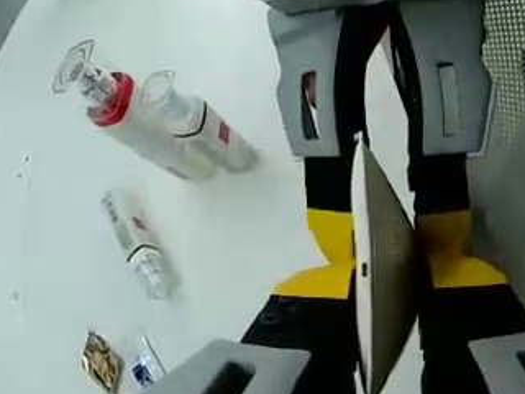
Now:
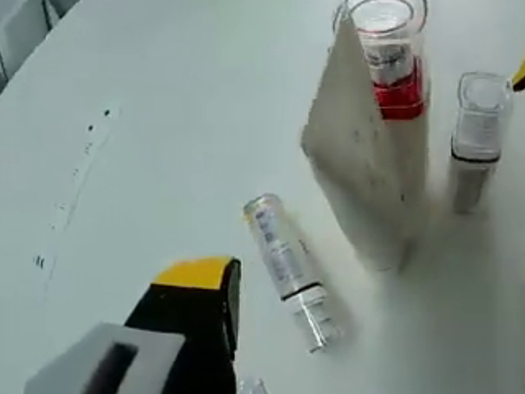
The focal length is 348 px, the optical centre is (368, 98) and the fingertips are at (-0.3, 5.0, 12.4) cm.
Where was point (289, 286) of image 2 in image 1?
[129, 251]
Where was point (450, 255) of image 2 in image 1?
[235, 195]
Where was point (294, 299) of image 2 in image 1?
[132, 260]
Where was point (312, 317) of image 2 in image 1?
[142, 270]
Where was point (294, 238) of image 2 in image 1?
[128, 215]
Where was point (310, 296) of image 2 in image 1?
[140, 256]
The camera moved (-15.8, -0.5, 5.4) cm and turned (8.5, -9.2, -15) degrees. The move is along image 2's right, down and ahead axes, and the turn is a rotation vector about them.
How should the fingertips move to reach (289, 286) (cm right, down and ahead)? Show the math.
In image 1: (129, 251)
Lens distortion: too large to triangulate
Depth by eye ≈ 19.7 cm
Right of the camera ≈ -5.1 cm
Down from the camera ≈ 12.2 cm
Offset = (right, down, depth) - fingertips = (-5.1, 12.2, 19.7) - (-0.3, 5.0, 12.4) = (-4.8, 7.2, 7.3) cm
Would closing now pinch that exact spot? no
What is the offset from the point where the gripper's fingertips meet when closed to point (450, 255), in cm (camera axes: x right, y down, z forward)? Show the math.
In image 1: (235, 195)
Lens distortion: too large to triangulate
Depth by eye ≈ 22.8 cm
Right of the camera ≈ 5.9 cm
Down from the camera ≈ 11.3 cm
Offset = (right, down, depth) - fingertips = (5.9, 11.3, 22.8) - (-0.3, 5.0, 12.4) = (6.2, 6.3, 10.4) cm
Would closing now pinch that exact spot? no
